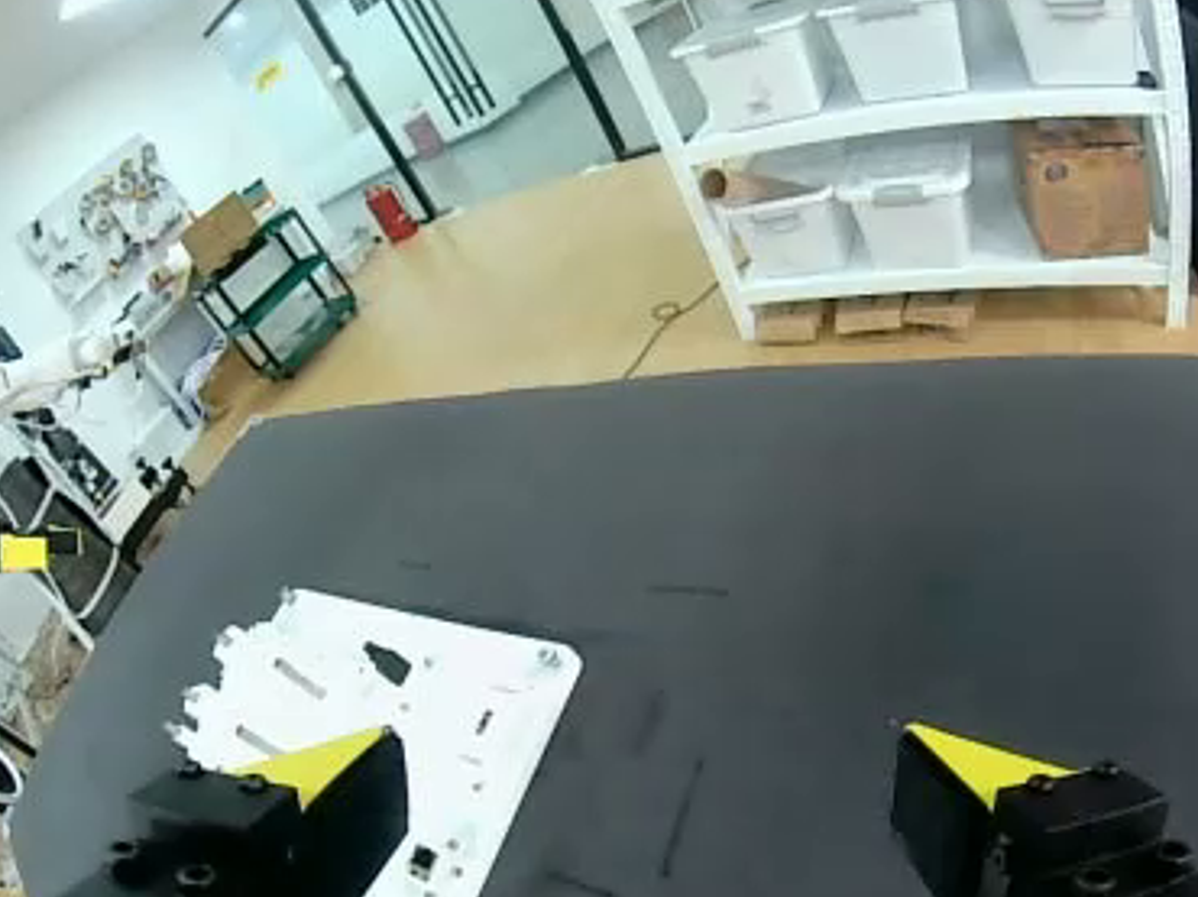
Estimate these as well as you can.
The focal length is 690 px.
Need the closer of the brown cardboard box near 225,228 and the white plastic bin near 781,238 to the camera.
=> Pretty sure it's the white plastic bin.
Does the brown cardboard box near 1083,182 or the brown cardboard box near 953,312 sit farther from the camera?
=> That's the brown cardboard box near 953,312.
